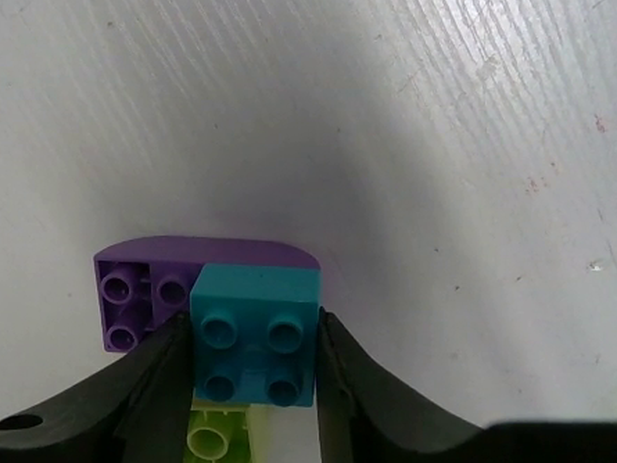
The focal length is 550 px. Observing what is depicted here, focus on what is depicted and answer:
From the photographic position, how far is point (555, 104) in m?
0.14

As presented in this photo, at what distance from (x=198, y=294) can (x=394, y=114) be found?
0.232ft

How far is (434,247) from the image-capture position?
16.1 cm

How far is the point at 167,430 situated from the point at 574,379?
0.429 ft

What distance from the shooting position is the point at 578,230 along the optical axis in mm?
155

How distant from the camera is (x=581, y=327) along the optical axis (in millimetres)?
165

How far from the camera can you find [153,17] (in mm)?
145

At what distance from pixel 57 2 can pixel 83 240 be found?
0.226 ft

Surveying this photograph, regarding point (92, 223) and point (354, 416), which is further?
point (92, 223)

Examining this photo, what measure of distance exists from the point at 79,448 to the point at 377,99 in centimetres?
11.6

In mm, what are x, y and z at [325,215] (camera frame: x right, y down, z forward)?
(5, -4, 160)

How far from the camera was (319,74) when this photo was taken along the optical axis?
14.7 cm

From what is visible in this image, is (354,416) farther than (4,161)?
No

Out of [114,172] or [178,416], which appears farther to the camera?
[114,172]

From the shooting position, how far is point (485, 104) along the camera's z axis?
14.6cm

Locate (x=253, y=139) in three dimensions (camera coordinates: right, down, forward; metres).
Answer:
(-0.016, -0.026, 0.154)

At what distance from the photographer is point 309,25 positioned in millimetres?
143

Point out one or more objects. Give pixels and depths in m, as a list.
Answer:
- overturned lime lego (216, 447): 0.167 m
- teal square lego (254, 327): 0.128 m
- purple lego (140, 291): 0.152 m
